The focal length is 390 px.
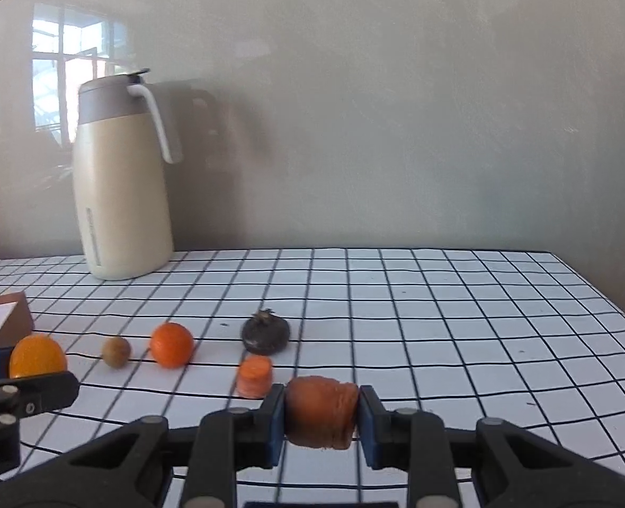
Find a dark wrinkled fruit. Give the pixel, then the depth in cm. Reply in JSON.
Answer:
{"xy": [266, 336], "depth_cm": 33.3}

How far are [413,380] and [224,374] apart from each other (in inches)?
6.13

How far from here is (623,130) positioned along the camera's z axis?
20.21 inches

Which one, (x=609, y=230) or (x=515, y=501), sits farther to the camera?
(x=609, y=230)

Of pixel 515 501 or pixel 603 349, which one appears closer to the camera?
pixel 515 501

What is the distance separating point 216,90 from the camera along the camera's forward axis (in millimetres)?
554

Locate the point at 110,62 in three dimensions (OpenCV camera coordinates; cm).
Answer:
(-33.0, -32.6, 54.0)

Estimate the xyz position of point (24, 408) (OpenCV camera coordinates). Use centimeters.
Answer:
(-12.3, 6.1, 12.6)

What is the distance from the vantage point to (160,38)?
1.727 feet

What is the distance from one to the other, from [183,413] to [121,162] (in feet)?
1.118

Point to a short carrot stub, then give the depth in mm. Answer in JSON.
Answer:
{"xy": [255, 375], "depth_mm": 278}

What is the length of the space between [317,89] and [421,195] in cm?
22.2

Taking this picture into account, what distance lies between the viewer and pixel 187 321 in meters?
0.399

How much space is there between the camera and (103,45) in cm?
52.9

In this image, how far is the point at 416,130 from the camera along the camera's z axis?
0.556m

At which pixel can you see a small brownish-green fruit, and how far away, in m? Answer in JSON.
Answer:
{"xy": [116, 351], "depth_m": 0.313}

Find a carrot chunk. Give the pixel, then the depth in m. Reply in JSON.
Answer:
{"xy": [321, 410], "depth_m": 0.121}

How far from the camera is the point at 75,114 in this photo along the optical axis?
0.571 meters

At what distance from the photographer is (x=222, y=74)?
21.44 inches

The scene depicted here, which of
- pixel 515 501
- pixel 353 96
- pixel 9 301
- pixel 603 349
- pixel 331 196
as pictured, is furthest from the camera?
pixel 331 196

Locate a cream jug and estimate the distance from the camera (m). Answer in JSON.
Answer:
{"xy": [125, 179], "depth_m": 0.468}

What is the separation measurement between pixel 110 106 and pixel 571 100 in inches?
26.77
